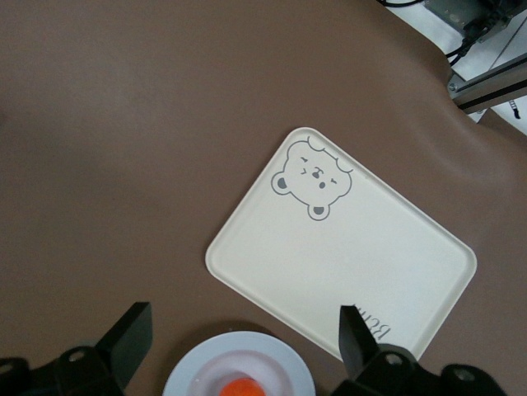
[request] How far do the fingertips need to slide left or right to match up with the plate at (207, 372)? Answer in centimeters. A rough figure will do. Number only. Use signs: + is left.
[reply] +8
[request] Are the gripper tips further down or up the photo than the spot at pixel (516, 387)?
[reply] up
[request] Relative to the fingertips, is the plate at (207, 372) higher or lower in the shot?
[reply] lower
